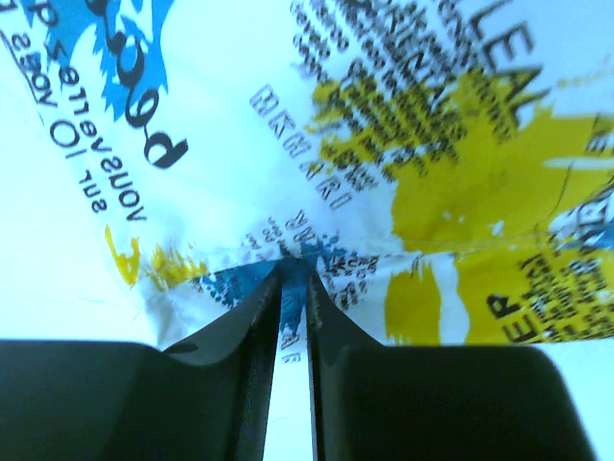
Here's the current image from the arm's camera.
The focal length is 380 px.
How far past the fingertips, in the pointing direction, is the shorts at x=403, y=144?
0.6 cm.
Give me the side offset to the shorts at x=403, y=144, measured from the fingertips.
Right 3.3 cm.
